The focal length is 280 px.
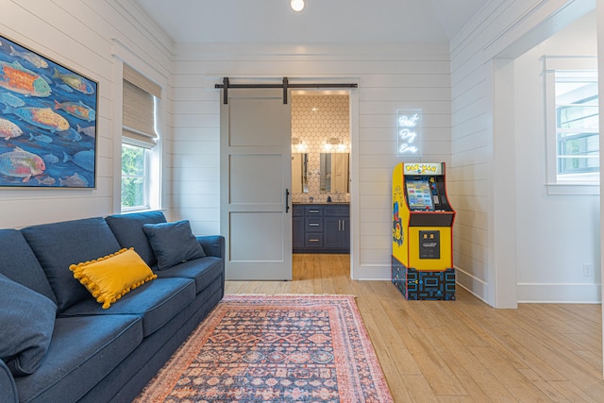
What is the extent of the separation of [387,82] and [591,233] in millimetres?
2772

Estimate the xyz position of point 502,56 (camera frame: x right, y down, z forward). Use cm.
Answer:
(197, -142, 275)

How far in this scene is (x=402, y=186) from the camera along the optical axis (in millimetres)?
3119

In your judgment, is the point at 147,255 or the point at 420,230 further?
the point at 420,230

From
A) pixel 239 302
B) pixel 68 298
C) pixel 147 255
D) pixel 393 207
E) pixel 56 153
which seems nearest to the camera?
pixel 68 298

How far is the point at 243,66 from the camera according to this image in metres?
3.70

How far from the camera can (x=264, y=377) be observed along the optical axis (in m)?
1.73

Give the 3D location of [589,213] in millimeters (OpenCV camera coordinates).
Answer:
(2950, 126, 2875)

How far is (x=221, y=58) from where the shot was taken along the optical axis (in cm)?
370

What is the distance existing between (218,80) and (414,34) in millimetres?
2615

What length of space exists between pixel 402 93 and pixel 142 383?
3.93 m

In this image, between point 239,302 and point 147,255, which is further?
point 239,302

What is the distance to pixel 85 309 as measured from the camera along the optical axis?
5.32 ft

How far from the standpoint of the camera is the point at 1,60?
1.65m

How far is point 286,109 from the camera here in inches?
144

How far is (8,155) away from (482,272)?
4076 mm

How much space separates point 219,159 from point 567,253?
4071mm

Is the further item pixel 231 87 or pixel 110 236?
pixel 231 87

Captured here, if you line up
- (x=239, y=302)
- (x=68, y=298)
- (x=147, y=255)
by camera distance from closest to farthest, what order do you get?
(x=68, y=298), (x=147, y=255), (x=239, y=302)

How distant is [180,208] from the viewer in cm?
373

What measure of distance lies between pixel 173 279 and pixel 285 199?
6.08 ft

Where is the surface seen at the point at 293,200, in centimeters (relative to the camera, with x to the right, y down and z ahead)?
(-17, -2, 597)

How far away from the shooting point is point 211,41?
3684 millimetres
